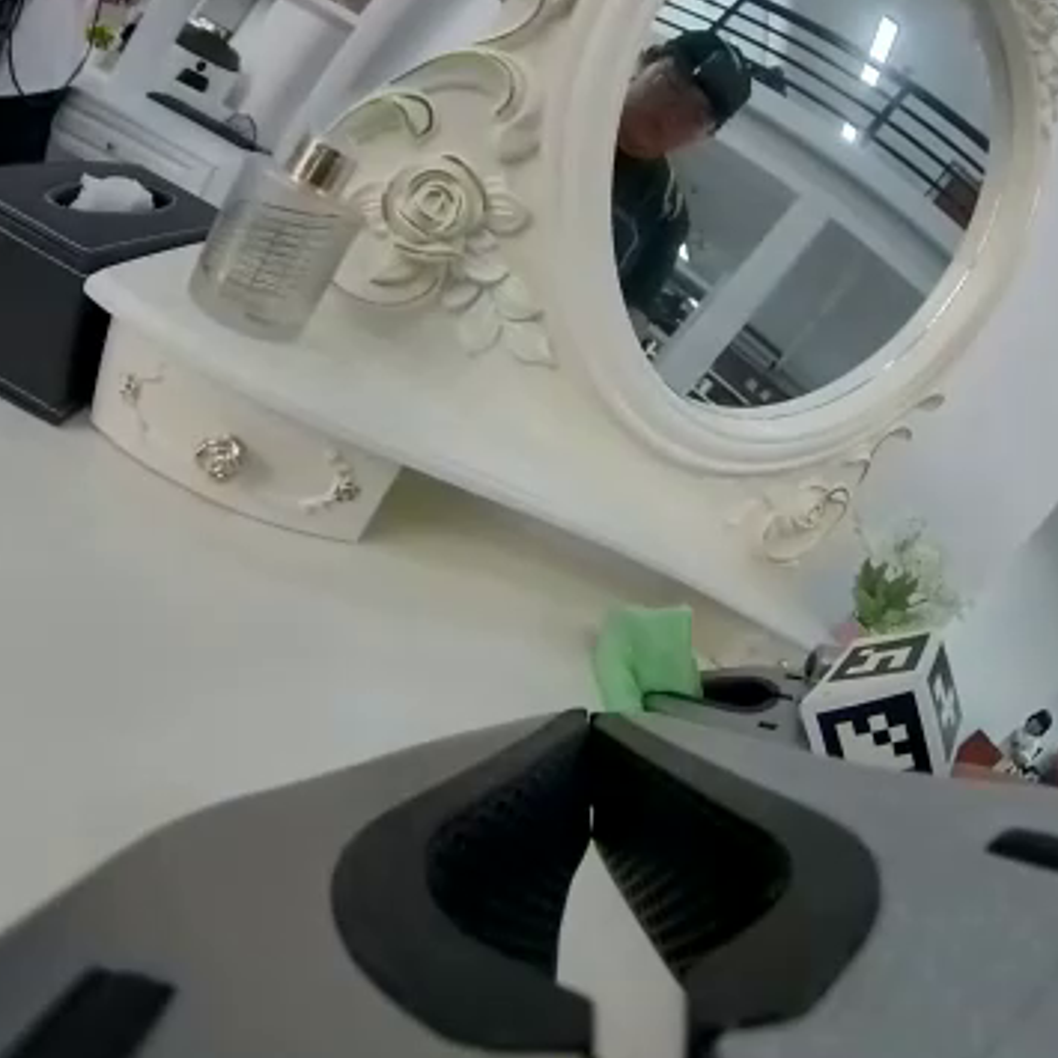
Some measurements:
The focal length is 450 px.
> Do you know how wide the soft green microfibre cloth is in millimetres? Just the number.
73
